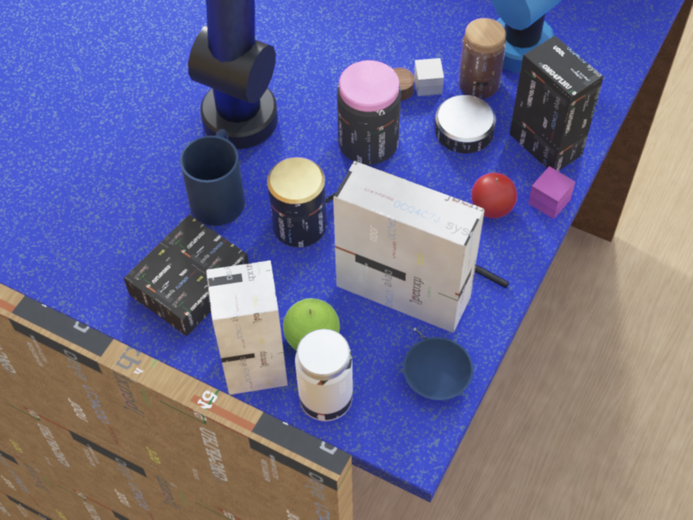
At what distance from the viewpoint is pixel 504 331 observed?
1450 mm

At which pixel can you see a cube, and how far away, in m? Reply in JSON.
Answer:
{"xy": [429, 77], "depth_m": 1.632}

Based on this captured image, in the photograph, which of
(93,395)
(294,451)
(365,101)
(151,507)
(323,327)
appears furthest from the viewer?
(365,101)

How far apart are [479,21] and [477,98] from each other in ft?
0.354

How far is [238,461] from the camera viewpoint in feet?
2.602

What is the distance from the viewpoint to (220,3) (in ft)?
4.668

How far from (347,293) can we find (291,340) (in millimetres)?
122

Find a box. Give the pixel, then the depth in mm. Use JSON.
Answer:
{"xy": [247, 326], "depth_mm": 1271}

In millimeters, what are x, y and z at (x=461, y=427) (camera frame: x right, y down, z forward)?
(141, 204, 1380)

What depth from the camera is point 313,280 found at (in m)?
1.494

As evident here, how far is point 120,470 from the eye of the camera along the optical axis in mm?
979

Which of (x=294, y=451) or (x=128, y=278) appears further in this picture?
(x=128, y=278)

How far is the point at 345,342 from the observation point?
1.303m

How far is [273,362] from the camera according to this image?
135.4 cm

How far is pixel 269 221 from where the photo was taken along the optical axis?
154.5 cm

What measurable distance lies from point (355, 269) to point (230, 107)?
1.027 ft

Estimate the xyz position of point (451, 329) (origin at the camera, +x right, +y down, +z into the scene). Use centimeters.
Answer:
(13.4, 8.9, 144.4)

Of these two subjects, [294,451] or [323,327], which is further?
[323,327]

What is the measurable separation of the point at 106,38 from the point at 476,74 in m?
0.570
